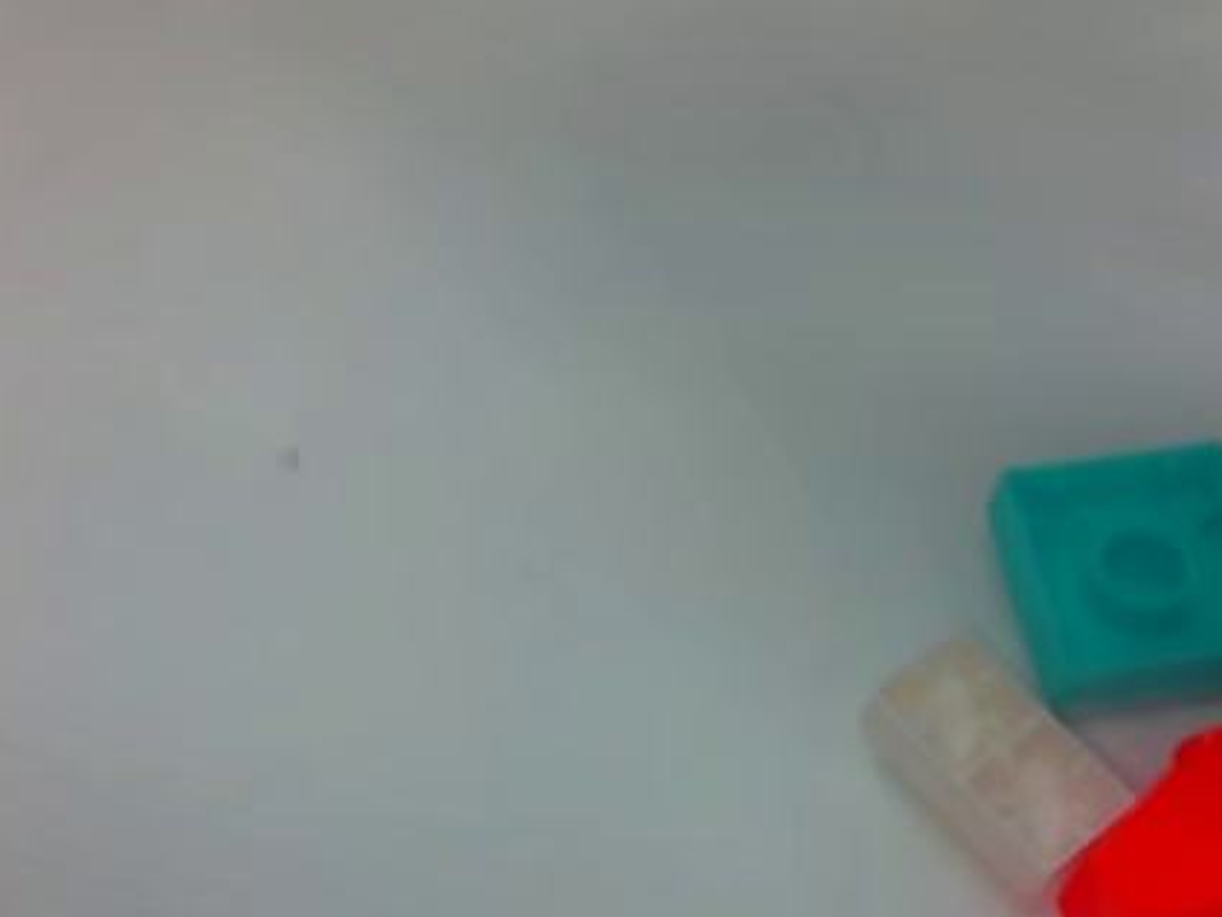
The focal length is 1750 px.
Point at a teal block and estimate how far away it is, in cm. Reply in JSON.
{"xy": [1133, 573], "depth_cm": 23.1}
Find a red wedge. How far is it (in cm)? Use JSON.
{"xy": [1206, 840], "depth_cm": 21.1}
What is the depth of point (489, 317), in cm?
25.6
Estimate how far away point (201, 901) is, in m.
0.214
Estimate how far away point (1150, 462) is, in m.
0.238
